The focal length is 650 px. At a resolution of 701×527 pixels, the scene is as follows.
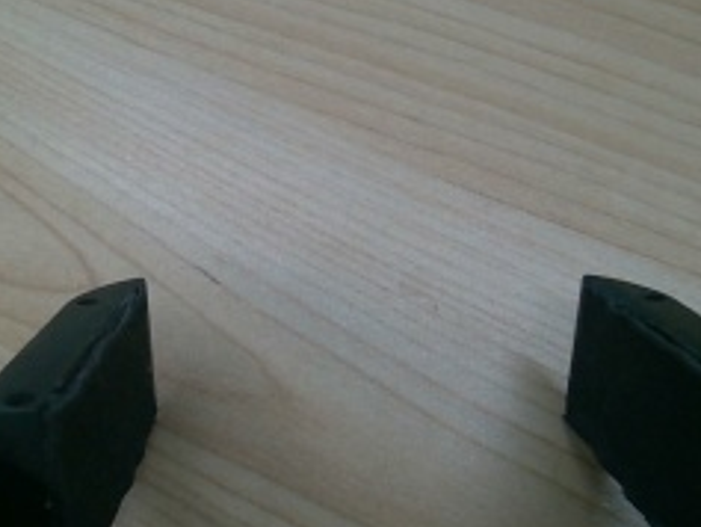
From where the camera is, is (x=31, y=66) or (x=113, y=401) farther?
(x=31, y=66)

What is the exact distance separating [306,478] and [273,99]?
80 mm

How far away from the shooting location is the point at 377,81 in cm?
14.4

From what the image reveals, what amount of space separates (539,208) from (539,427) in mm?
44

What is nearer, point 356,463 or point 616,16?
point 356,463

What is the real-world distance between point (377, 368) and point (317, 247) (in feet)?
0.09

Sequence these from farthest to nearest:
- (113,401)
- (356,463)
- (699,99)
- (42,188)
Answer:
(699,99), (42,188), (356,463), (113,401)

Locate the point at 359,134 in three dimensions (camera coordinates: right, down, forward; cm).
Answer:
(0.2, -2.7, 13.6)

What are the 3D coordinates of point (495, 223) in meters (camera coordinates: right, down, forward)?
(0.028, -0.008, 0.127)

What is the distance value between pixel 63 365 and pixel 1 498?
0.01 metres

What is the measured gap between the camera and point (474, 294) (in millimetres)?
118

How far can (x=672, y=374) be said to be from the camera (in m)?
0.07

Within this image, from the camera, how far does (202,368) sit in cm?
10.9

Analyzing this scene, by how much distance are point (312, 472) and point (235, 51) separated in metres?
0.10

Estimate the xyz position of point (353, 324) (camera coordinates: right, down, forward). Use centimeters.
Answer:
(0.0, 1.1, 11.4)

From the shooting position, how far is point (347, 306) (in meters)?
0.12

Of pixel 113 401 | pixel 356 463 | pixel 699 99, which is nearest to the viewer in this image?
pixel 113 401

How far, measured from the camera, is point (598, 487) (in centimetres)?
10.3

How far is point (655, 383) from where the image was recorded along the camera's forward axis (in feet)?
0.24

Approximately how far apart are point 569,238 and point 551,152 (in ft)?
0.07

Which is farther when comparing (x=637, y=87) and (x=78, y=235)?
(x=637, y=87)

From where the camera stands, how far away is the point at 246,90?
14.0 centimetres

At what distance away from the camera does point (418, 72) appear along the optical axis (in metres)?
0.15
